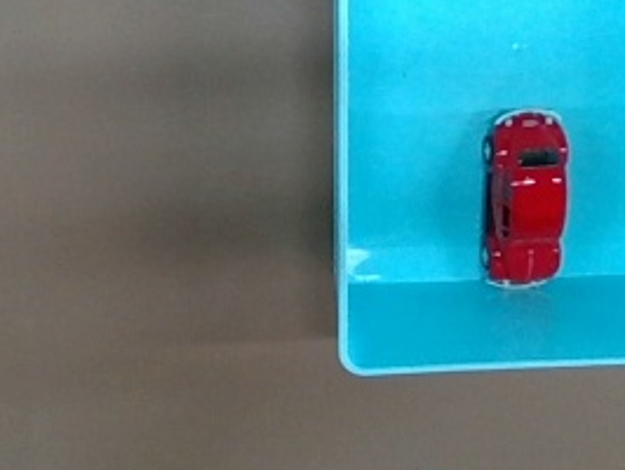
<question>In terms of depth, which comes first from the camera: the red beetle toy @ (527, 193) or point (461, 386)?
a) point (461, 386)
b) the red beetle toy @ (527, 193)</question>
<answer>b</answer>
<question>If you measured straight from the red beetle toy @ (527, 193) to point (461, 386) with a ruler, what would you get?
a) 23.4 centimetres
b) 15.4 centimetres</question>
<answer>b</answer>
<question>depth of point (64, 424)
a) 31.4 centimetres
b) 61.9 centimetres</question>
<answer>b</answer>
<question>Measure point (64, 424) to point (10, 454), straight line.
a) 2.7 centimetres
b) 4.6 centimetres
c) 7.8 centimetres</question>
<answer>b</answer>
